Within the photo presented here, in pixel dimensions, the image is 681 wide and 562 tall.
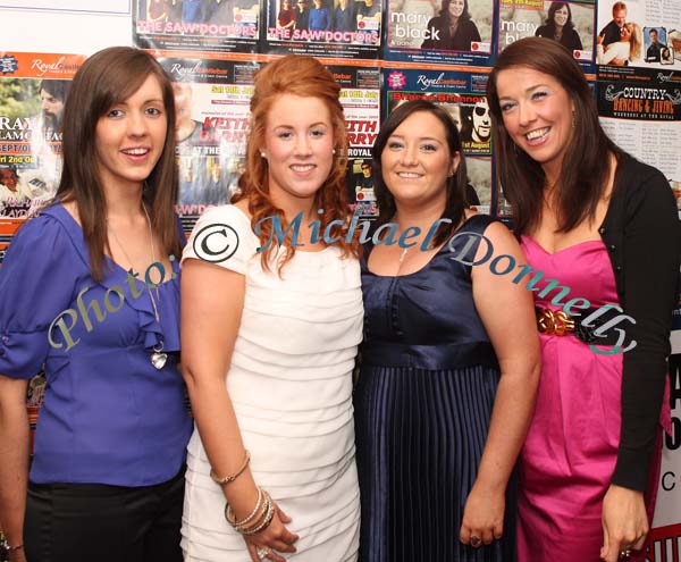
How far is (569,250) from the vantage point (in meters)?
1.61

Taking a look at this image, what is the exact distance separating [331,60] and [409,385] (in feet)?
3.92

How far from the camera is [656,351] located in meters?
1.50

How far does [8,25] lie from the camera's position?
203 centimetres

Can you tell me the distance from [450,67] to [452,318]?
1.16 meters

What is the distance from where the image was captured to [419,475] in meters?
1.63

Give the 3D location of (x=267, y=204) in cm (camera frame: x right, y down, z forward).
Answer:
(-17, -18, 154)

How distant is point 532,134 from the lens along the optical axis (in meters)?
1.70

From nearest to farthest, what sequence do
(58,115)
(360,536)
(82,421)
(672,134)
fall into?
(82,421), (360,536), (58,115), (672,134)

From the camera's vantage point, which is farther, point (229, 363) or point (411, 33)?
point (411, 33)

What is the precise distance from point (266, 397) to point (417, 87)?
1.35 metres

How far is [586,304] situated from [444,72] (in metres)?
1.17

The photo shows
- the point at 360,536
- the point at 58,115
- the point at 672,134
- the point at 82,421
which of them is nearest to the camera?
the point at 82,421

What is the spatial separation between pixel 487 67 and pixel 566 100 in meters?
0.79

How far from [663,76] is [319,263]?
6.04 feet

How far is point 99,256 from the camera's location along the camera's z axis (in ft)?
4.70

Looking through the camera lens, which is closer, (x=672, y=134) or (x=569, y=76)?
(x=569, y=76)

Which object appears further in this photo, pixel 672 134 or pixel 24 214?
pixel 672 134

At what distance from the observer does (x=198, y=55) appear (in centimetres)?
216

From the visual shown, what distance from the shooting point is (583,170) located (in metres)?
1.65

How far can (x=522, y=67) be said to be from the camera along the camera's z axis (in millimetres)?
1692

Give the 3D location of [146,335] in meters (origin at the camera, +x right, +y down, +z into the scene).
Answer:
(-0.43, 0.12, 1.47)

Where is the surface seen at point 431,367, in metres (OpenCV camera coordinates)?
(0.22, 0.21, 1.62)
